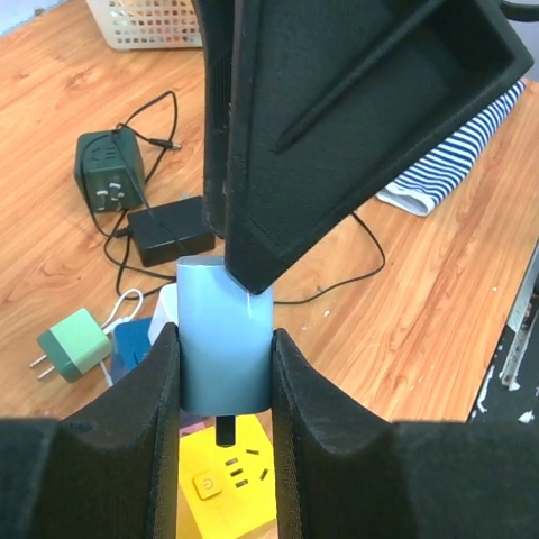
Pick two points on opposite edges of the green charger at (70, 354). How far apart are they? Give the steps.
True size: about 4.4 cm
Edges: (53, 327), (83, 373)
Apparent size = sqrt((83 - 53)^2 + (373 - 327)^2) = 55 px
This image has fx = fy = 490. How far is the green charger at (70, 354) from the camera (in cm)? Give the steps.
Distance from the camera = focal length * true size / apparent size = 490 * 4.4 / 55 = 39.2 cm
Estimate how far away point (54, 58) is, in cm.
63.2
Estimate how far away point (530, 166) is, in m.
0.550
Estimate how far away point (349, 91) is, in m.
0.107
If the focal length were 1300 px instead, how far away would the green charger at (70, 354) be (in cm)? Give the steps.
Distance from the camera = focal length * true size / apparent size = 1300 * 4.4 / 55 = 104.0 cm
